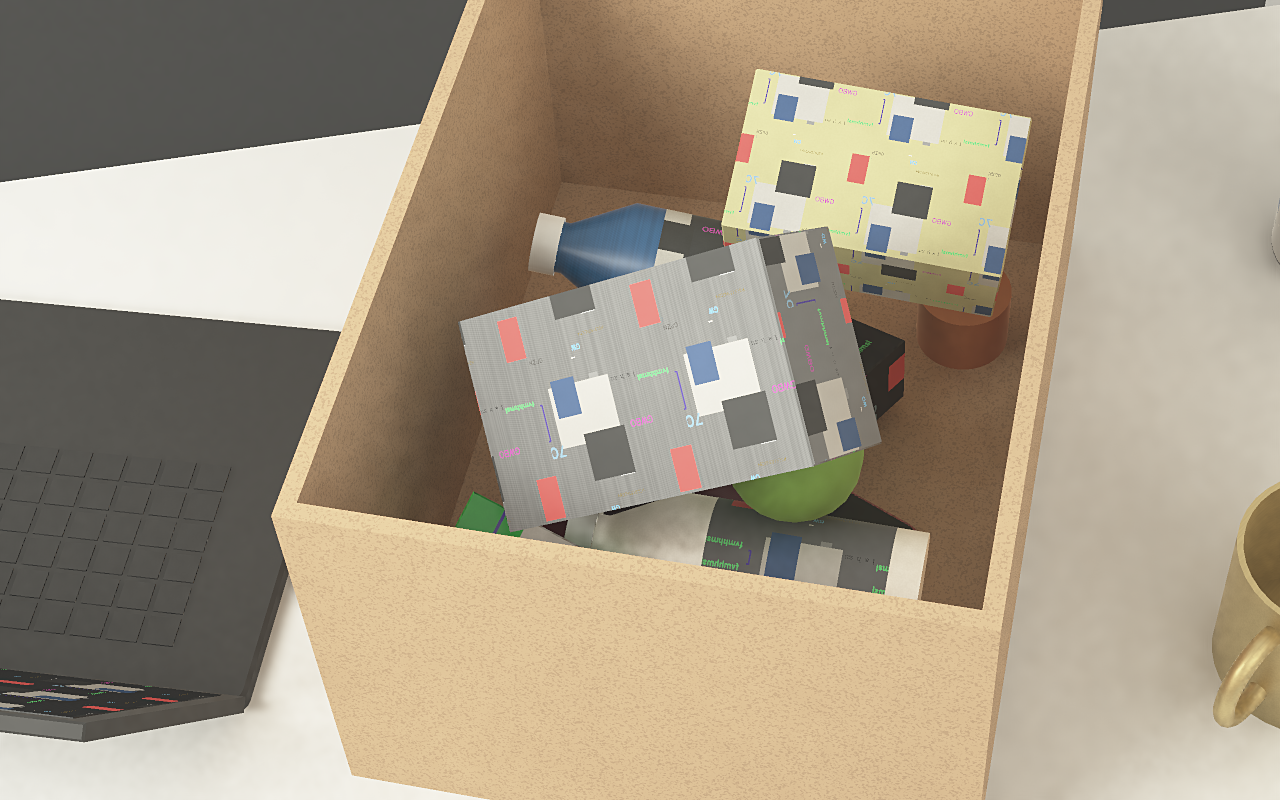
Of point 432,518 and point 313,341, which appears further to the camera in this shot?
point 313,341

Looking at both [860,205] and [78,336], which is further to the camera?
[78,336]

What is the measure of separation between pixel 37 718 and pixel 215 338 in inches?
15.16

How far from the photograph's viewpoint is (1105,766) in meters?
1.15

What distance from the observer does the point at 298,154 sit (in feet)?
4.68

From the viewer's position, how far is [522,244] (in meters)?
1.32

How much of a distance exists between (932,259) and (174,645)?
42.1 cm

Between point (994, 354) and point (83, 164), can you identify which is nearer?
point (994, 354)

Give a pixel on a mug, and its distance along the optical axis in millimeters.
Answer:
(1251, 620), 1117 millimeters

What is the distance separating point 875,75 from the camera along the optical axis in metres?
1.27

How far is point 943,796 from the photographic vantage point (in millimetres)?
1058

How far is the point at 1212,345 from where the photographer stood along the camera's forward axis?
1.30m

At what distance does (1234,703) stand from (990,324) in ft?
0.85

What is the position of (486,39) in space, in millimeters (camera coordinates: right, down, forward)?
(-75, -177, 1190)

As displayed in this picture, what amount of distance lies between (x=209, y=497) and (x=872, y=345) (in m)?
0.35

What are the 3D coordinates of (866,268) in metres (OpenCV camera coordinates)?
(0.108, -0.063, 1.156)

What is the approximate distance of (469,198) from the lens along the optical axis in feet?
3.94

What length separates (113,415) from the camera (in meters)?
1.30
